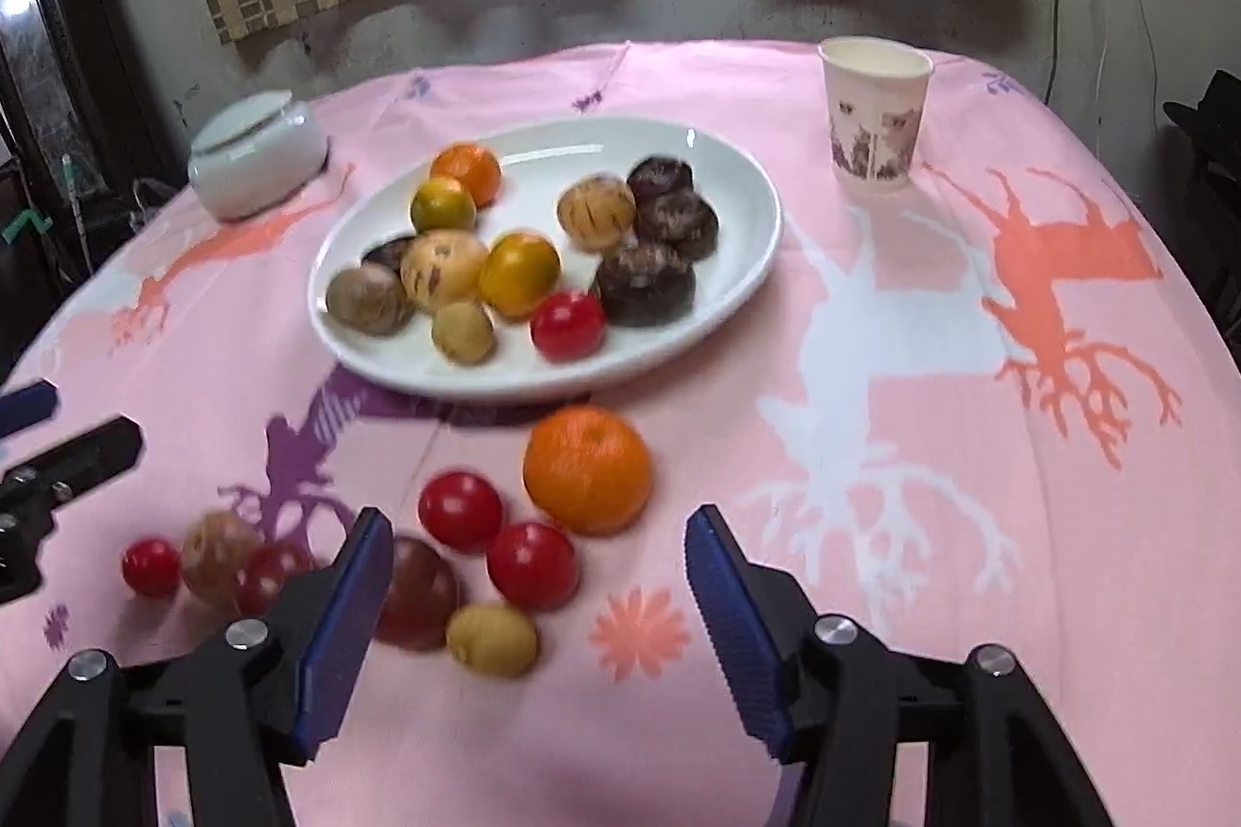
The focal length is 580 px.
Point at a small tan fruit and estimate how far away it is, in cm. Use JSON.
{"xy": [492, 640], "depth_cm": 16.1}
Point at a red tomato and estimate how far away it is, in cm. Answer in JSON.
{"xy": [532, 563], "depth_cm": 17.4}
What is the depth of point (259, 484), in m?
0.249
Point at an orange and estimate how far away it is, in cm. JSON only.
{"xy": [587, 468], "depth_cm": 18.8}
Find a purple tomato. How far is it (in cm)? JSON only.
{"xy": [417, 589], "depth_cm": 16.9}
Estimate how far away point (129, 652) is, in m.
0.193
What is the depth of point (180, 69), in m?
1.126
